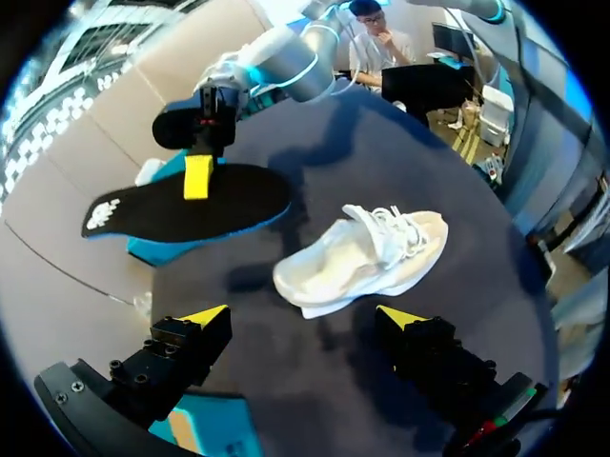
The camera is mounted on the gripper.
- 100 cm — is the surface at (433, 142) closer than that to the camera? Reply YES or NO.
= YES
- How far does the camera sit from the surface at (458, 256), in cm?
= 27.9
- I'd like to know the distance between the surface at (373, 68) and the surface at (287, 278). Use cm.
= 147.7
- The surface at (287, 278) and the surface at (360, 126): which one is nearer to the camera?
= surface at (287, 278)
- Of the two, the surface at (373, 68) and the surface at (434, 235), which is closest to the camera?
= surface at (434, 235)
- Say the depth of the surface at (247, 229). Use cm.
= 15.3
